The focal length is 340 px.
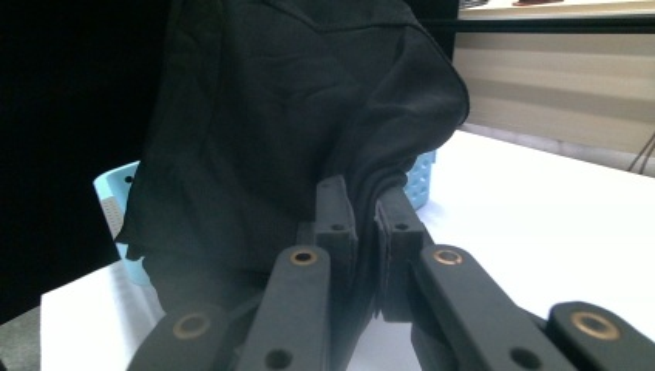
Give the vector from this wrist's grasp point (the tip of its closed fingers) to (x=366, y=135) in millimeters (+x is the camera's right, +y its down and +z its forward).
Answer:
(6, -26, 17)

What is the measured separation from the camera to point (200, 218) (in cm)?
14.8

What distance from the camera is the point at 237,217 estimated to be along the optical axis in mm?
146

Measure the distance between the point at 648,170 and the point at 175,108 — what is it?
1.54 m

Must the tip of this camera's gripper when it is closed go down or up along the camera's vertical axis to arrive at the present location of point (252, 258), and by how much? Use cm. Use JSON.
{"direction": "down", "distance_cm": 2.4}

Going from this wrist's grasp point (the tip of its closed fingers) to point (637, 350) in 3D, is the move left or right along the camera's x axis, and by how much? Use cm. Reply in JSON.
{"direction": "right", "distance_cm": 3.7}

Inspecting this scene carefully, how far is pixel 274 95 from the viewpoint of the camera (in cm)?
15.0

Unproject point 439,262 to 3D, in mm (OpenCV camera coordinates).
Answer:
(23, 16, 69)

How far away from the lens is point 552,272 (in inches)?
10.63

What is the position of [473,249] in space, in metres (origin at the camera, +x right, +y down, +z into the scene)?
(0.132, 0.058, 0.303)

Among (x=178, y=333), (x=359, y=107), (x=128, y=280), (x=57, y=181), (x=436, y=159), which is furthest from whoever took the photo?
(x=57, y=181)

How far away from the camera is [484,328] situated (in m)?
0.05

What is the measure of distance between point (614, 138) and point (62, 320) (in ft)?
5.08

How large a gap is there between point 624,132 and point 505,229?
1.21 meters

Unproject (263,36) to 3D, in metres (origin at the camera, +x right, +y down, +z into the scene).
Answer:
(-0.030, -0.070, 0.158)

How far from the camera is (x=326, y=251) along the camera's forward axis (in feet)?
0.24

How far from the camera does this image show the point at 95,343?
26.5cm

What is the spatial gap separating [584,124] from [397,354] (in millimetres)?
1376

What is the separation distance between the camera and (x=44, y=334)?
0.28 m

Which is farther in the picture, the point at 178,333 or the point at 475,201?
the point at 475,201

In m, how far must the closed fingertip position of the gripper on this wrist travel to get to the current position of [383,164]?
0.02

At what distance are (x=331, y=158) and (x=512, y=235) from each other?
0.25 meters

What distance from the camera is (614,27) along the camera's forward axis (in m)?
0.85

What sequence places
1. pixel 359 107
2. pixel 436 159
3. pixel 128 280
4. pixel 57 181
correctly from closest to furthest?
pixel 359 107 < pixel 128 280 < pixel 436 159 < pixel 57 181

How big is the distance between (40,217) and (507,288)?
1.06 m

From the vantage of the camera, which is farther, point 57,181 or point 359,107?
point 57,181

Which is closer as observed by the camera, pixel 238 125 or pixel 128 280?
pixel 238 125
